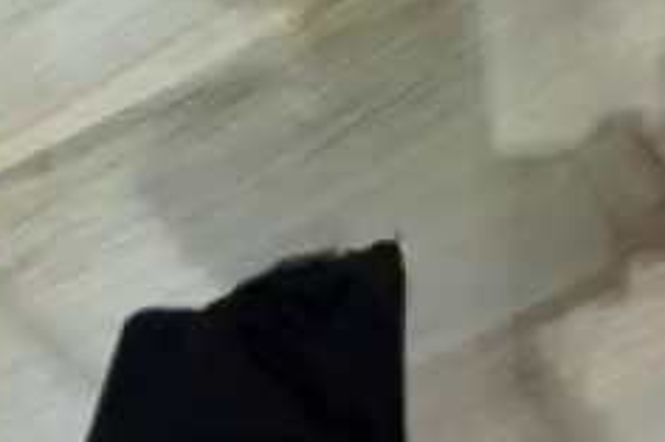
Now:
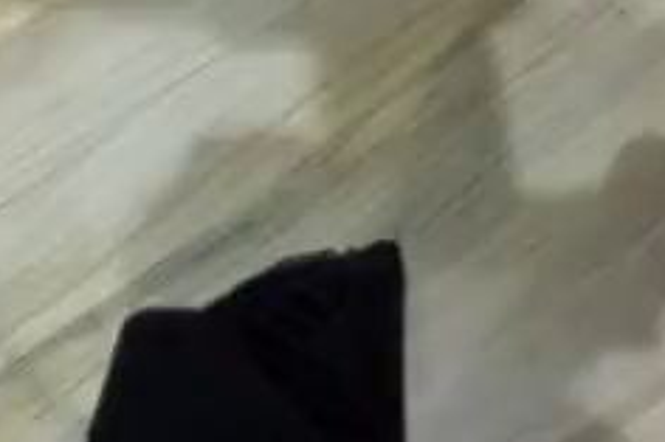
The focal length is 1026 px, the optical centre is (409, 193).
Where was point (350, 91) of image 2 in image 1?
out of view
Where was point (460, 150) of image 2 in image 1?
[414, 48]
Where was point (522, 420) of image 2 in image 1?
[439, 312]
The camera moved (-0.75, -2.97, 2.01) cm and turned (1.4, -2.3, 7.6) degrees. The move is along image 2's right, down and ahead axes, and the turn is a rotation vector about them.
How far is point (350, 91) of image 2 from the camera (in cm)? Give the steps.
Match in image 1: out of view, so can't triangulate
Estimated depth ≈ 35.6 cm
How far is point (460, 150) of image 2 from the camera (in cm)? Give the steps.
Match in image 1: (414, 48)
Lens distortion: small
With the camera's turn undone = (414, 48) rotated by (-1.4, 2.3, -7.6) degrees = (437, 71)
Shift in y = 71 - 150 = -79 px
Pixels from centre = 71 - 193 = -122 px
Depth = (focal length × move down - pixels from centre × move ahead) / shift = (1026 × (-2.97) - (-122) × 2.01) / (-79) = (-3047.22 - (-245.22)) / (-79) = -2802 / (-79) = 35.5 cm
